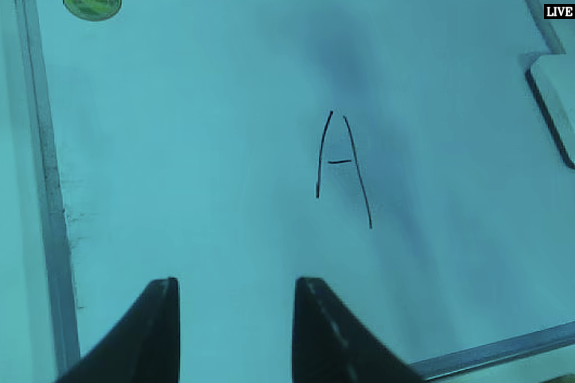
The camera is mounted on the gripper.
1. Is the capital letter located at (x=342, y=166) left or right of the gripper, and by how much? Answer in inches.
Right: 4.1 inches.
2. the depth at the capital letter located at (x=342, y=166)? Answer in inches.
20.1 inches.
